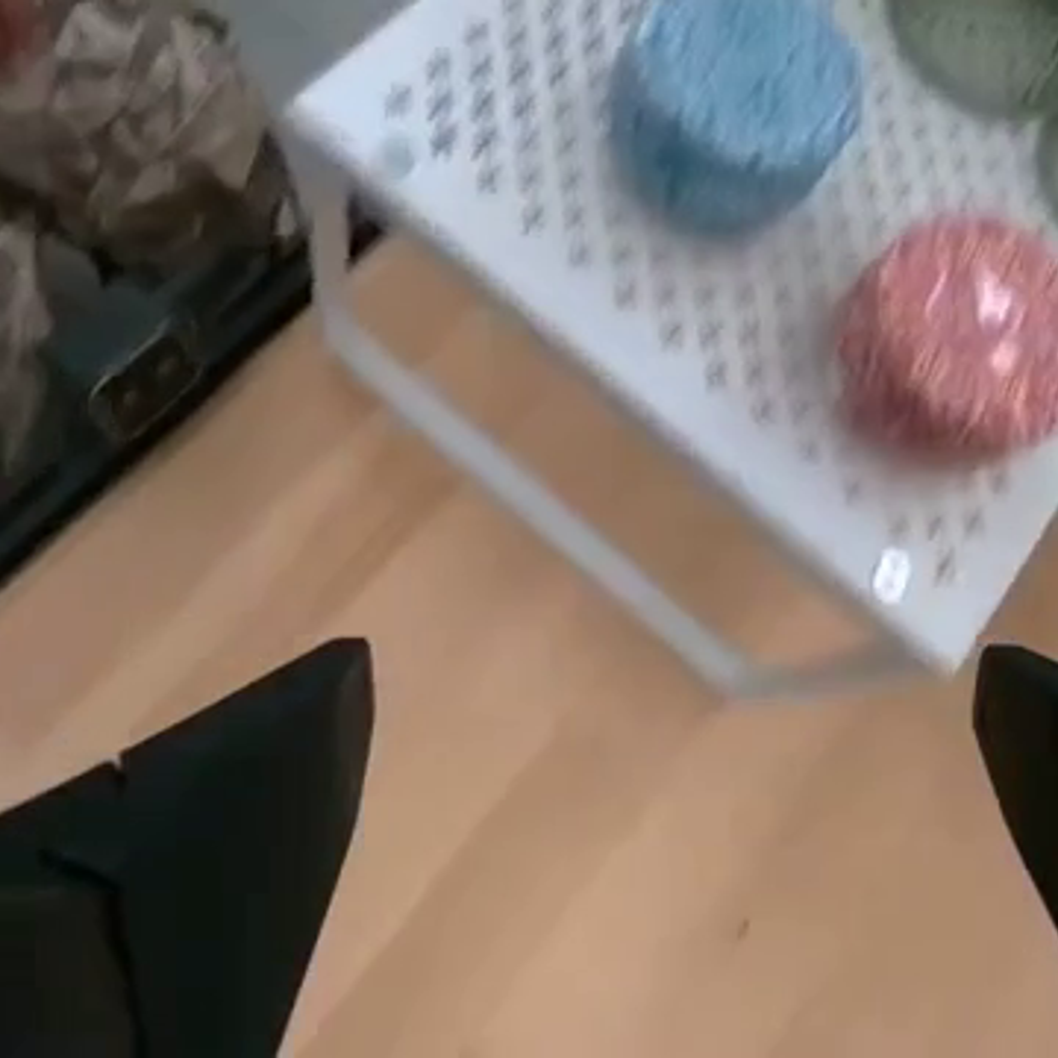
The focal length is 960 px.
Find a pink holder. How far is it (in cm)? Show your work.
Pixel: (968, 330)
Endpoints: (966, 213), (966, 459)
Size in the image = 459 − 213 = 246 px
True size ≈ 6.2 cm
Depth = focal length × true size / size in the image = 960 × 6.2 / 246 = 24.2 cm
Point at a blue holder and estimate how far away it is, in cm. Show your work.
Pixel: (739, 104)
Endpoints: (612, 120), (856, 120)
Size in the image = 856 − 612 = 244 px
True size ≈ 6.0 cm
Depth = focal length × true size / size in the image = 960 × 6.0 / 244 = 23.6 cm
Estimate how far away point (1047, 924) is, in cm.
39.8
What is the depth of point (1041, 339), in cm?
23.1
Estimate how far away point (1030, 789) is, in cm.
9.5
